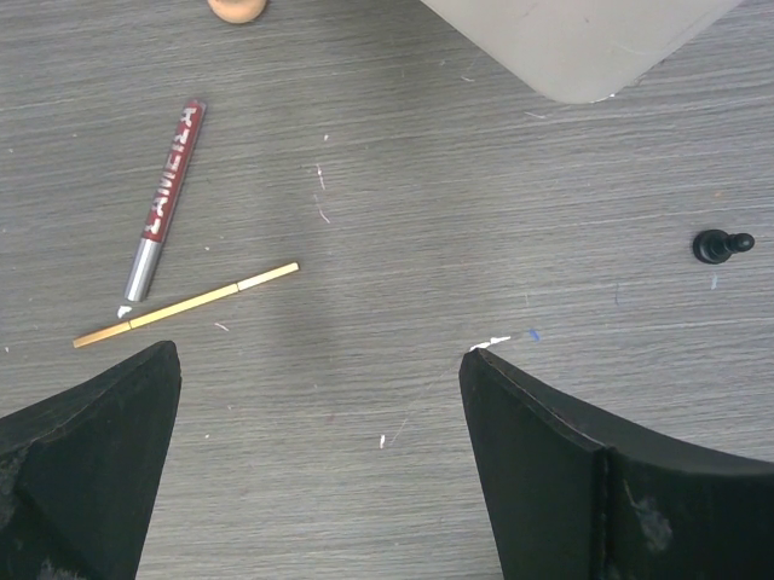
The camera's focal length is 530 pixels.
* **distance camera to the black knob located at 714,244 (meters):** 0.309
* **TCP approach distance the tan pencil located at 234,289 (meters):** 0.132
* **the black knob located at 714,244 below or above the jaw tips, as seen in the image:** above
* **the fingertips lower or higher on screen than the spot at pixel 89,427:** higher
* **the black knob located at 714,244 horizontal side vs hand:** right
